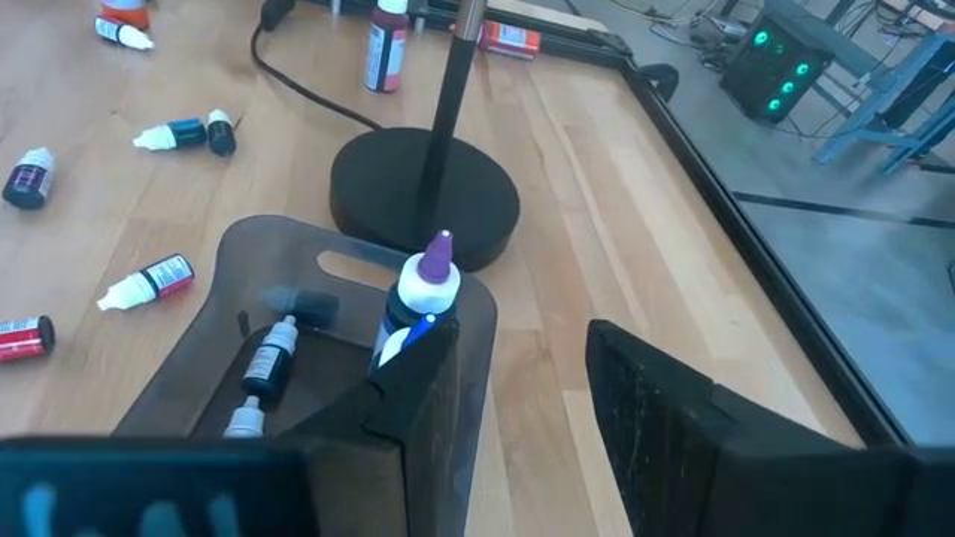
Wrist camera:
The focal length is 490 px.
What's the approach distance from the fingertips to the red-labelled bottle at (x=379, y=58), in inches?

~16.6in.

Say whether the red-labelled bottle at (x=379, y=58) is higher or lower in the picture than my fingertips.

Higher.

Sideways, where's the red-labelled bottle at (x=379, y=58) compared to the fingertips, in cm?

Left: 10.6cm.

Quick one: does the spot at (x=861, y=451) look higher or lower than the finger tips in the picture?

Lower.

